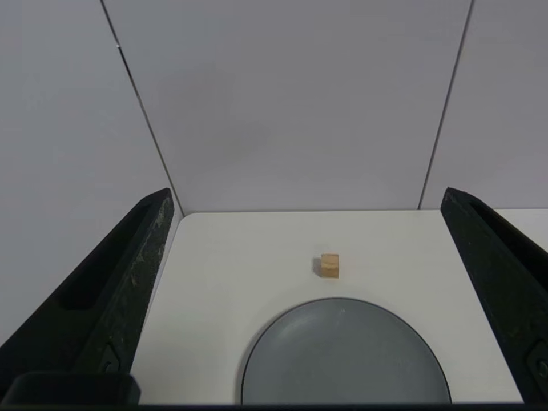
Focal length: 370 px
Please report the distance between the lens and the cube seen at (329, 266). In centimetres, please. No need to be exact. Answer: around 51 centimetres
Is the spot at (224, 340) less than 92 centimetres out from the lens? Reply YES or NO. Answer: YES
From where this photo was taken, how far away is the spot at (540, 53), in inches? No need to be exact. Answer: around 17 inches
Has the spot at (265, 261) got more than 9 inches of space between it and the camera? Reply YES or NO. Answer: YES
